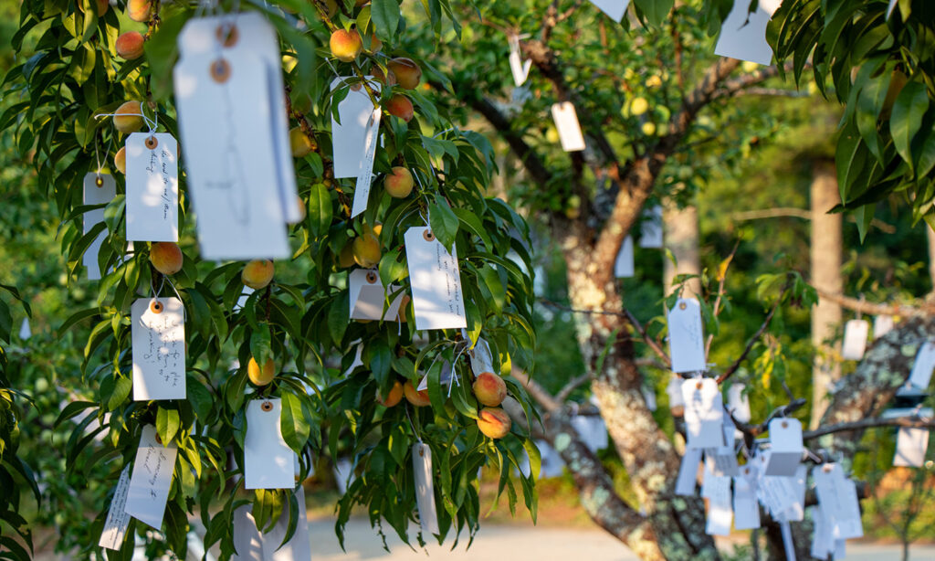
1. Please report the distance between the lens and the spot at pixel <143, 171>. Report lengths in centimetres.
Roughly 145.0 centimetres
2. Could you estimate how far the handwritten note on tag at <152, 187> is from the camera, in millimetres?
Roughly 1437 millimetres
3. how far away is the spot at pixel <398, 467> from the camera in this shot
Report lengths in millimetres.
Roughly 1719 millimetres
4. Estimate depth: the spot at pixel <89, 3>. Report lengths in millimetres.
Roughly 1537 millimetres
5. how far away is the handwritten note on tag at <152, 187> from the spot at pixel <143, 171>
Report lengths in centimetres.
Roughly 2.8 centimetres
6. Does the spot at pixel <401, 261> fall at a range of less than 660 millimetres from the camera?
No
